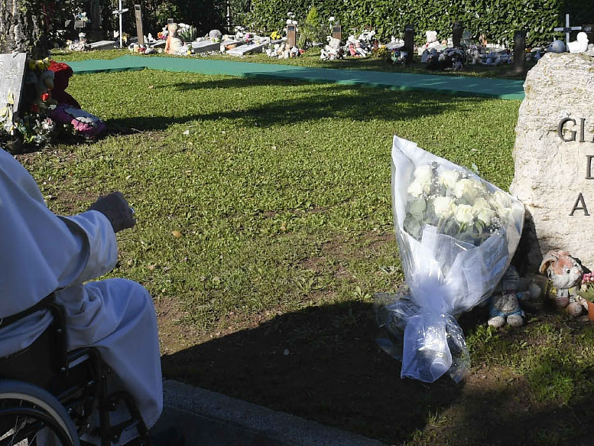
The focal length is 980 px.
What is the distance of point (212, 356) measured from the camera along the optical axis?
3.77 m

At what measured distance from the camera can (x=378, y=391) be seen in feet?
11.3

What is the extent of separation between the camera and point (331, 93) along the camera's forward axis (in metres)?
12.7

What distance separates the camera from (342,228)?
18.5 feet

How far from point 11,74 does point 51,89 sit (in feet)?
1.29

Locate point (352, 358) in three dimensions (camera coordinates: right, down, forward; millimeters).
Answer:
(209, 518, 3740)

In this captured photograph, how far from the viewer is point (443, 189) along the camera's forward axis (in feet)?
13.8

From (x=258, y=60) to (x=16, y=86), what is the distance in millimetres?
10523

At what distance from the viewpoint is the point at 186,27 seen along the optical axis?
823 inches

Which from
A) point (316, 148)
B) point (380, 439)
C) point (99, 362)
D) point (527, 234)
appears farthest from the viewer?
point (316, 148)

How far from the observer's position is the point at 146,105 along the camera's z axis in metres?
11.5

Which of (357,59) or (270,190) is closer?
(270,190)

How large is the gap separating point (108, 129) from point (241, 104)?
7.94 ft

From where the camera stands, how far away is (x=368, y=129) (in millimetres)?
9523

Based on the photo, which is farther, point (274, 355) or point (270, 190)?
point (270, 190)

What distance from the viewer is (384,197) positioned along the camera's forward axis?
6.43 metres

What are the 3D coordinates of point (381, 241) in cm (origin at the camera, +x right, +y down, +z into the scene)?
(46, 10, 538)

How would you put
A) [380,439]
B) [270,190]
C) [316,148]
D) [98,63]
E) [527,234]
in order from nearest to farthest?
[380,439] → [527,234] → [270,190] → [316,148] → [98,63]

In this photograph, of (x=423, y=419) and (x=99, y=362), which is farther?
(x=423, y=419)

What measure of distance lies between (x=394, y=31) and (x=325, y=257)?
1682 cm

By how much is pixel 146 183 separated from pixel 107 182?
29 cm

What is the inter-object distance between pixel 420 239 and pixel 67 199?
10.6 ft

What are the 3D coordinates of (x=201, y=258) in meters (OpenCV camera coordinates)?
(-0.50, 0.19, 5.05)
